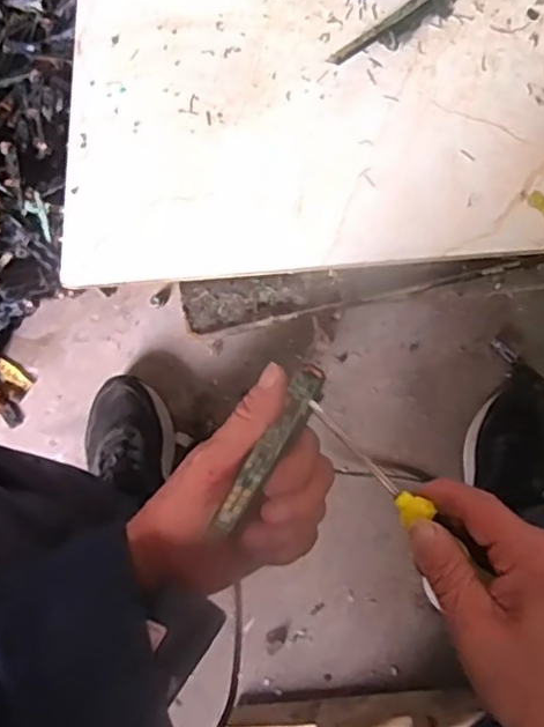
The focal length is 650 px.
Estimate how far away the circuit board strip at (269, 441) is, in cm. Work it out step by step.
Edges: (317, 368), (219, 536)
Real span ≈ 10.0 cm
Span in pixels = √((317 - 219)² + (536 - 368)²) = 194 px
Depth = focal length · real span / span in pixels = 650 · 10.0 / 194 = 33.5 cm
